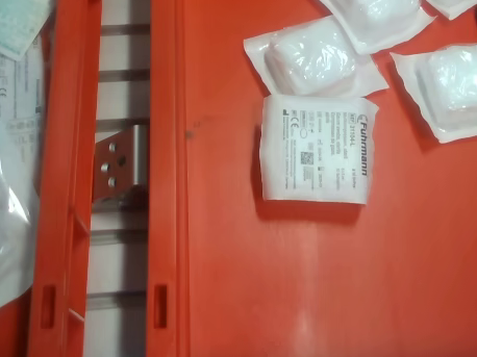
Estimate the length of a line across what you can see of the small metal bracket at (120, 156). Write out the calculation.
True size ≈ 4.1 cm
Endpoints: (120, 194), (121, 132)
Apparent size = √((121 - 120)² + (194 - 132)²) = 62 px
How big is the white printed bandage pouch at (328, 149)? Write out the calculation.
True size ≈ 7.3 cm
Endpoints: (261, 146), (373, 151)
Apparent size = √((373 - 261)² + (151 - 146)²) = 112 px
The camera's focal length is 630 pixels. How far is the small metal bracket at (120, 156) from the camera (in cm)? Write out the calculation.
Depth = focal length × true size / apparent size = 630 × 4.1 / 62 = 41.7 cm
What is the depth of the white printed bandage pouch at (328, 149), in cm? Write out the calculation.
Depth = focal length × true size / apparent size = 630 × 7.3 / 112 = 41.1 cm
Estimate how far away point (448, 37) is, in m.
0.48
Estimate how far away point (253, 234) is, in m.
0.42
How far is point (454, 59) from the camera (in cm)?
44.4
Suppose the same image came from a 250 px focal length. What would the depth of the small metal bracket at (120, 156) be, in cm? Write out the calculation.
Depth = focal length × true size / apparent size = 250 × 4.1 / 62 = 16.5 cm
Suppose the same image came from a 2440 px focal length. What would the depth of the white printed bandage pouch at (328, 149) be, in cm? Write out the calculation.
Depth = focal length × true size / apparent size = 2440 × 7.3 / 112 = 159.0 cm
